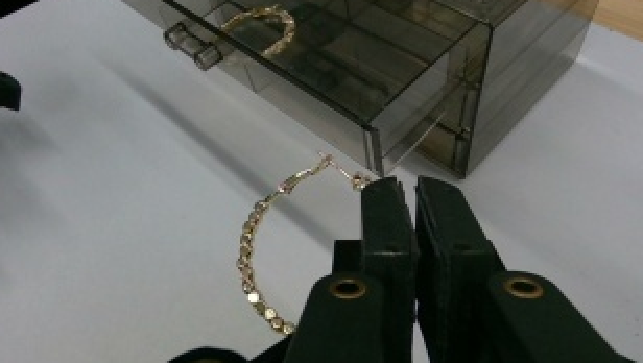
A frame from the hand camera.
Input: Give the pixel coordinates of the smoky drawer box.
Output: <364, 30>
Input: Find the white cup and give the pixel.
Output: There isn't a white cup in this view.
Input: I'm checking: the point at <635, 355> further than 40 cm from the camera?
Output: no
